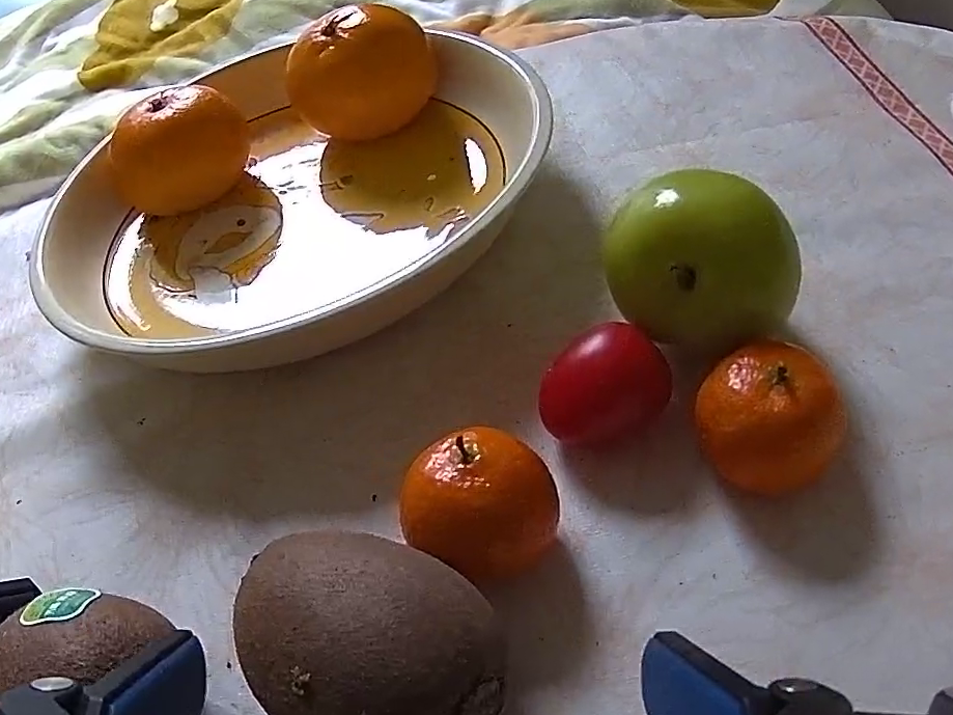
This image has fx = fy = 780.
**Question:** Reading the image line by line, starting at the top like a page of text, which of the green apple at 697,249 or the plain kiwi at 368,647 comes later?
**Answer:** the plain kiwi

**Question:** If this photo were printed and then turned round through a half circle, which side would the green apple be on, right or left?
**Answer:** left

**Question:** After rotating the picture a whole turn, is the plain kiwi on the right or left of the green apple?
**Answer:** left

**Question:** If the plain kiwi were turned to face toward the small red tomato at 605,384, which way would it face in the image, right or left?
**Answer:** right

